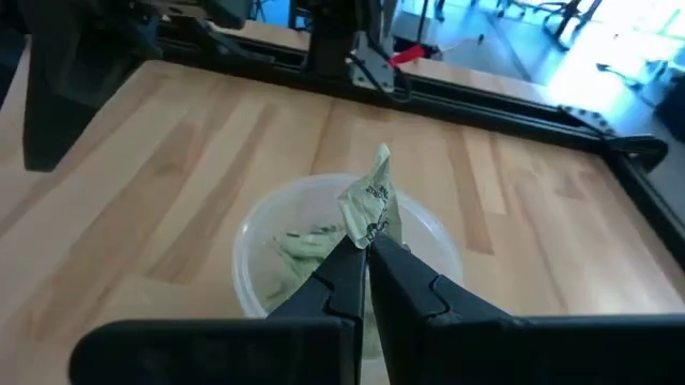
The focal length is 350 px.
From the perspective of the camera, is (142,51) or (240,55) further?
(240,55)

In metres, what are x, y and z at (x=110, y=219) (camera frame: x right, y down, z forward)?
(-0.165, 0.021, 0.249)

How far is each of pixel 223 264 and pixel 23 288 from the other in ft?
0.37

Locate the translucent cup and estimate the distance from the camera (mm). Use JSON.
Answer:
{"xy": [258, 257], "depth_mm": 160}

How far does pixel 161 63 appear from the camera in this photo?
41.8 cm

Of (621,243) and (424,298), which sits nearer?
(424,298)

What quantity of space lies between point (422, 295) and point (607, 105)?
11.180 ft

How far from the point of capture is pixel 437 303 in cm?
6.2

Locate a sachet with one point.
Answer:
(371, 203)

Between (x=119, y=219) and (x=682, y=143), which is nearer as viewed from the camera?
(x=119, y=219)

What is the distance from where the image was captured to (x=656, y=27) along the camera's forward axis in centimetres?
335.5

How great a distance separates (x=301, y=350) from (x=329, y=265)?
0.05m

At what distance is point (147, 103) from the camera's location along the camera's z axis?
1.168 ft

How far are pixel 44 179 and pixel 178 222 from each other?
0.366 ft

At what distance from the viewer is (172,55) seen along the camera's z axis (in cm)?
41.9

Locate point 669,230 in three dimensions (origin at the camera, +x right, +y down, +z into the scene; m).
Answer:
(0.322, 0.038, 0.337)

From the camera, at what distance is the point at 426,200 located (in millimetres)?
323

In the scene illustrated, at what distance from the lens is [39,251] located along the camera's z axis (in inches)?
8.75

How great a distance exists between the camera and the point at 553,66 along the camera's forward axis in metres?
3.06
